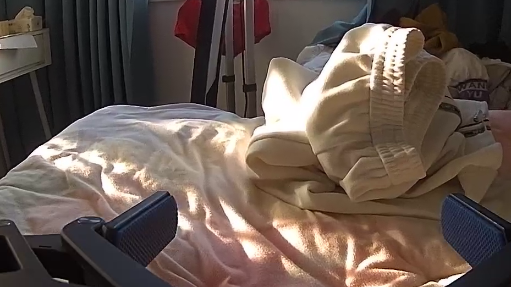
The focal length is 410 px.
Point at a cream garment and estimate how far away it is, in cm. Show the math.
Location: (372, 133)
Edge pixels: (370, 213), (381, 24)
Span in pixels = sqrt((381 - 370)^2 + (213 - 24)^2) = 189 px
True span: about 23.8 cm
Distance = focal length * true span / span in pixels = 410 * 23.8 / 189 = 51.6 cm
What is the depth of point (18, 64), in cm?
133.9
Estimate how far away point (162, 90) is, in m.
1.789
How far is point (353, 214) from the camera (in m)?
0.452
